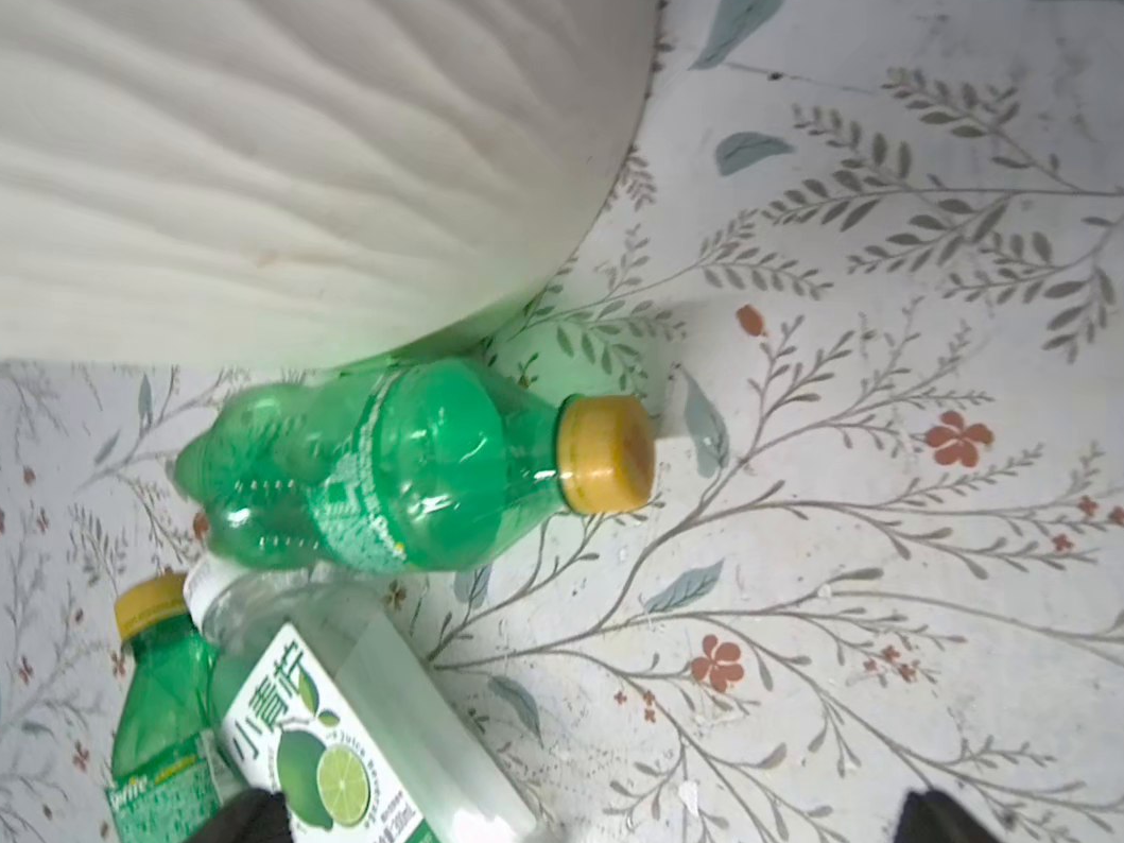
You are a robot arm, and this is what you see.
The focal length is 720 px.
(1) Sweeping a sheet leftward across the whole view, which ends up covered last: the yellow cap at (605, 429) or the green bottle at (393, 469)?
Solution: the green bottle
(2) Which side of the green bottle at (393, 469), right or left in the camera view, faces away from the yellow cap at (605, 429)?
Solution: left
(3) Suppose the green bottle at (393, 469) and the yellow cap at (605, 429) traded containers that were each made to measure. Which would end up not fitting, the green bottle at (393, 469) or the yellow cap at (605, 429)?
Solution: the green bottle
